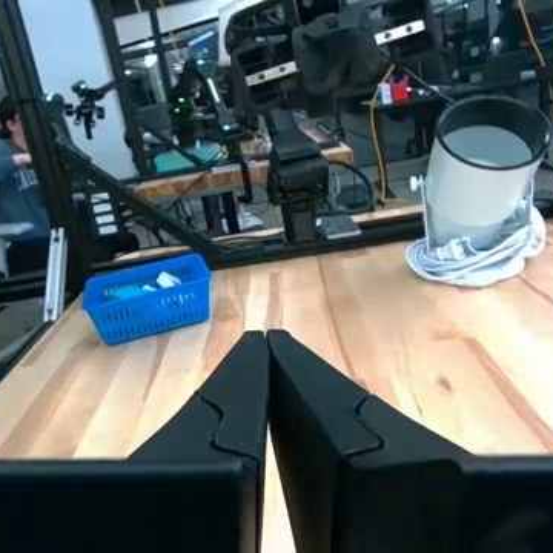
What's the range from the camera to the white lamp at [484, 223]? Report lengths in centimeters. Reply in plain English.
The camera is 55.1 centimeters from the white lamp at [484, 223].

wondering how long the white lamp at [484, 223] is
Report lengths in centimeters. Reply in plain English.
That's around 20.6 centimeters.

